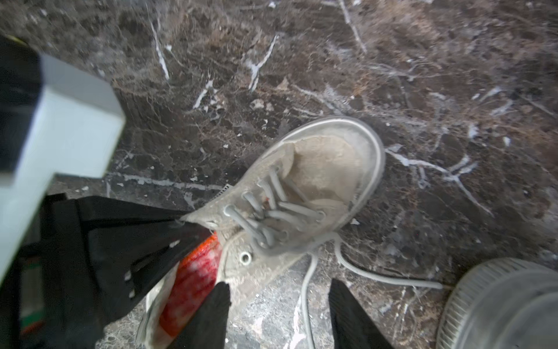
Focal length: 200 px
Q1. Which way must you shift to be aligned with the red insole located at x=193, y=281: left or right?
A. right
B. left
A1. B. left

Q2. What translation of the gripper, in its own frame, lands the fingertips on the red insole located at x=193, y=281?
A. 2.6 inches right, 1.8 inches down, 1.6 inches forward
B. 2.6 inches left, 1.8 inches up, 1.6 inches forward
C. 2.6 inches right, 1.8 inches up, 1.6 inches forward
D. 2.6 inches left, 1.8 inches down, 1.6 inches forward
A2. D. 2.6 inches left, 1.8 inches down, 1.6 inches forward

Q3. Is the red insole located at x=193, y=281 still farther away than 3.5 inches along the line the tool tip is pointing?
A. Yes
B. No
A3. B. No

